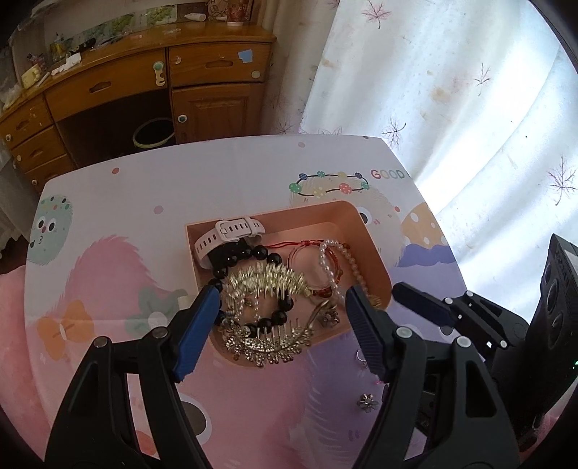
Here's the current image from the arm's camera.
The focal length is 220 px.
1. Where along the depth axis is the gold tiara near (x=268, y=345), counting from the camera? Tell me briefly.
Its depth is about 16.2 cm.
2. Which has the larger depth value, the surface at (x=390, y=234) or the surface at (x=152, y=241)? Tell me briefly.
The surface at (x=390, y=234) is further away.
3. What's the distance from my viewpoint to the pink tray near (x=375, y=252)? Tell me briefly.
Estimated at 21.8 cm.
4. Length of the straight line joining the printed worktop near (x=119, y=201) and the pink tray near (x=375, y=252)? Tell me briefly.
Somewhere around 31.8 cm.
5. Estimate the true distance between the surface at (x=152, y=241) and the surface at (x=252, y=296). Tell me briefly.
I get 13.0 cm.
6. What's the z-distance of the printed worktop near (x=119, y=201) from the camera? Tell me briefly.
About 23.3 cm.
